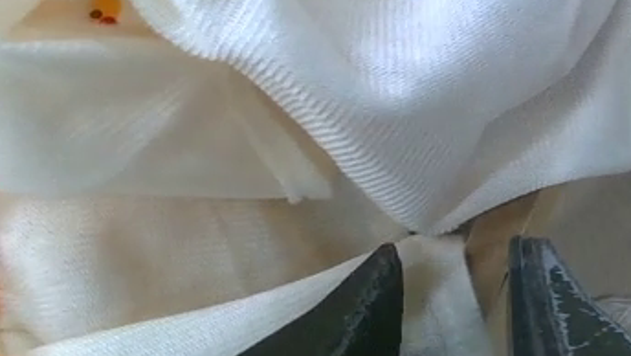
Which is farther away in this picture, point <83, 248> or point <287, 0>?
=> My answer is point <83, 248>.
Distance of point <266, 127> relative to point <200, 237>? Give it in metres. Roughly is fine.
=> It's about 0.03 metres.
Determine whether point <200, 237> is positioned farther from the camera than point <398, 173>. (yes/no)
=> yes
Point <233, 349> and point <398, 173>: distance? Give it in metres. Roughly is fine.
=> Around 0.04 metres, point to point.
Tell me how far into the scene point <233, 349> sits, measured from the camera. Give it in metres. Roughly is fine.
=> I'd estimate 0.14 metres.
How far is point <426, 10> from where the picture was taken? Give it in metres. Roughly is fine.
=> The depth is 0.12 metres.
